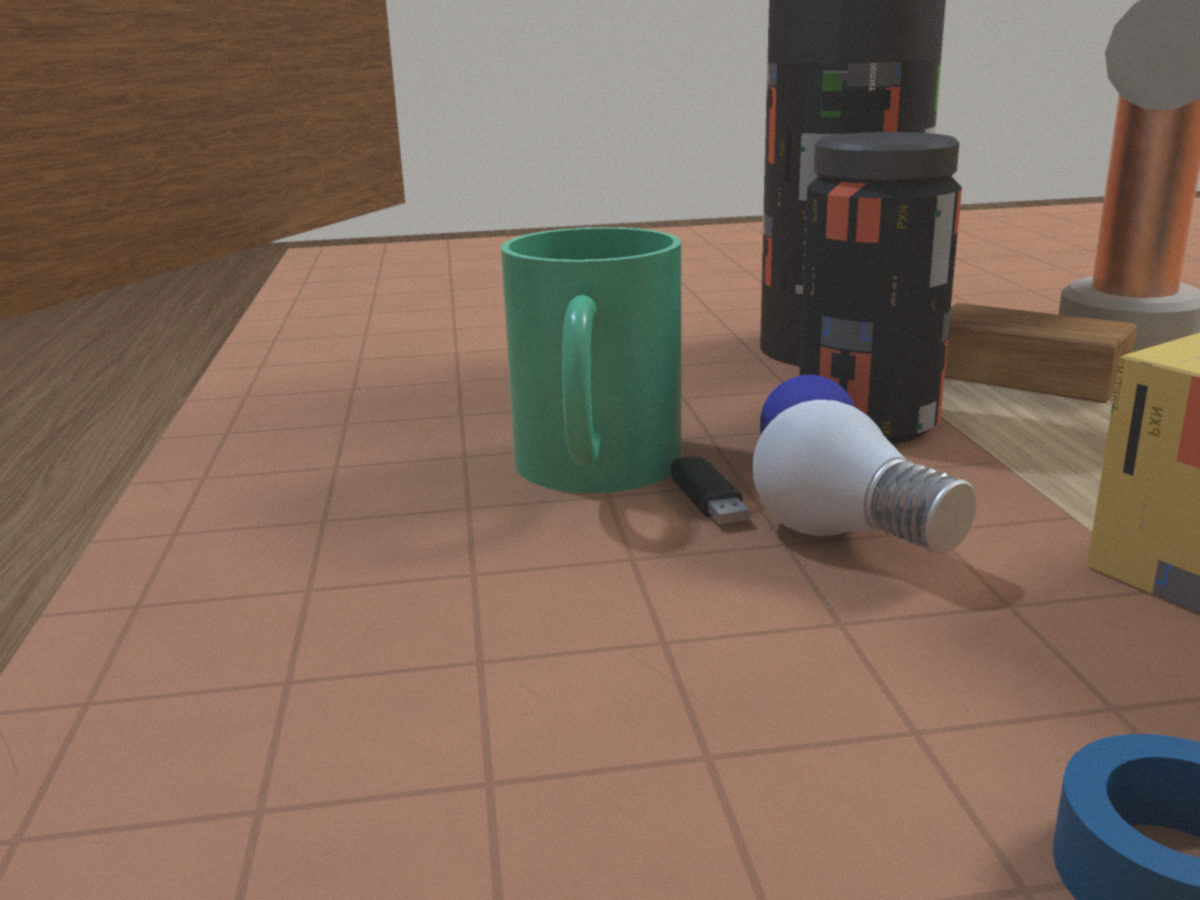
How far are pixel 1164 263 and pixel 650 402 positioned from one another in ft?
1.010

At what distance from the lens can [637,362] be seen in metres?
0.413

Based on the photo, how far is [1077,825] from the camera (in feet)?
0.726

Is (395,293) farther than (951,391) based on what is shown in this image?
Yes

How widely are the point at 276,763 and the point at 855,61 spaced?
0.414 m

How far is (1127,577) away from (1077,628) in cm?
3.7

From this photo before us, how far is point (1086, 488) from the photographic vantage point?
41.8 cm

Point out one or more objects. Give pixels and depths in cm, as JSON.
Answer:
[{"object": "block", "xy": [1037, 351], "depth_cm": 51.9}, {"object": "mug", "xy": [619, 356], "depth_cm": 40.9}]

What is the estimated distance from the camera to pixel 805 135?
53.5 cm

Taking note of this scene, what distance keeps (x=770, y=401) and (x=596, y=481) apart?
7.8cm

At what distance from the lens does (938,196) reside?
427mm

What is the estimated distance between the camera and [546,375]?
0.416 m

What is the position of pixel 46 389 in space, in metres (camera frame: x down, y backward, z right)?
(-0.156, -2.738, -1.425)

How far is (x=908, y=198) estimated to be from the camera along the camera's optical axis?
423 mm

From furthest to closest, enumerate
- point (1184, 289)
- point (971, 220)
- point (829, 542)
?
point (971, 220) > point (1184, 289) > point (829, 542)

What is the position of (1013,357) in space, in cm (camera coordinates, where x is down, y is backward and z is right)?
(-4.6, -52.7, 20.5)

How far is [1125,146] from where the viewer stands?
1.768 ft

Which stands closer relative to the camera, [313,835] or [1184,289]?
[313,835]
